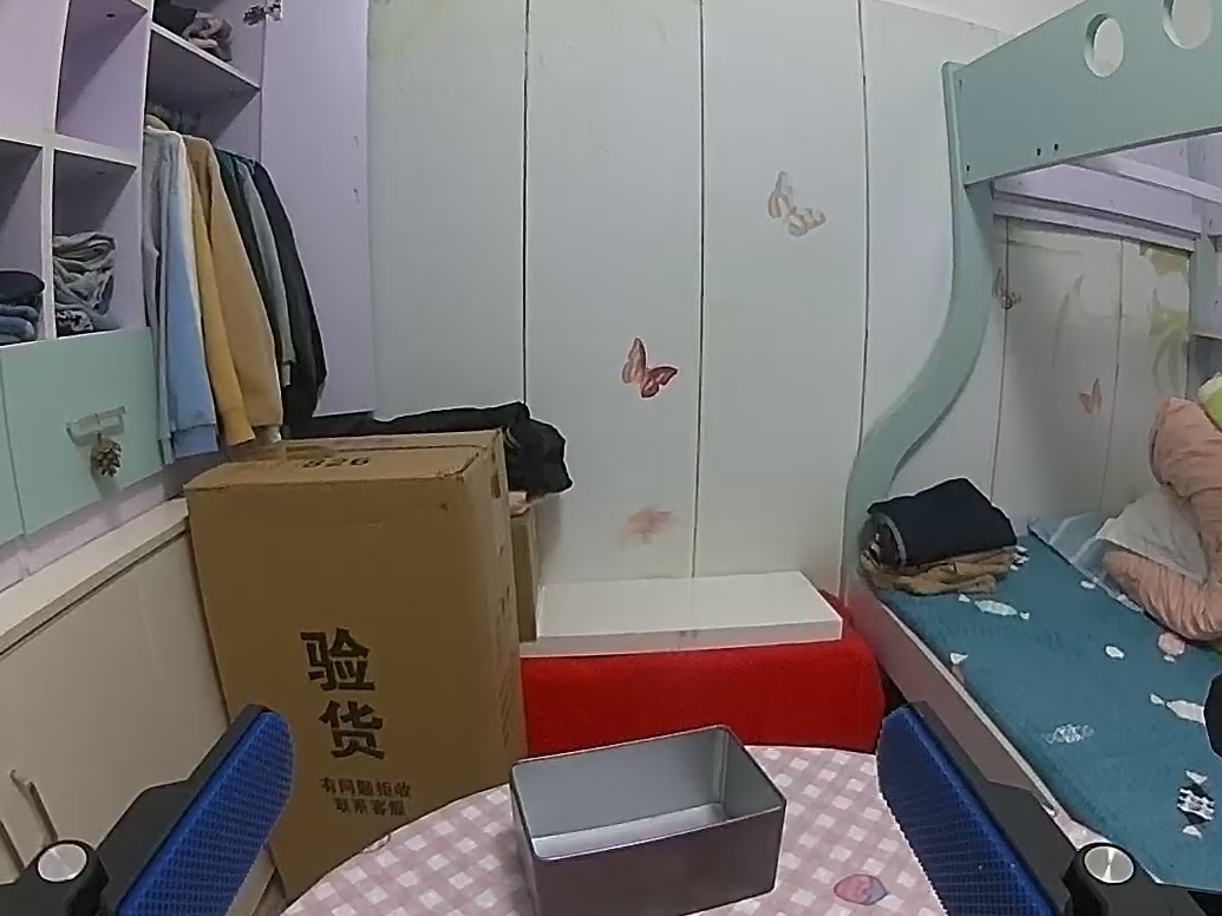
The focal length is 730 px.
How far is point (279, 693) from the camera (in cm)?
103.7
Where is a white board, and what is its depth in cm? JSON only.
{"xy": [611, 43], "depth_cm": 144.2}
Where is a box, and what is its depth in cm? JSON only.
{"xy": [603, 805], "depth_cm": 45.1}
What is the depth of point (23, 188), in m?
0.708
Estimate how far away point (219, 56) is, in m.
1.210
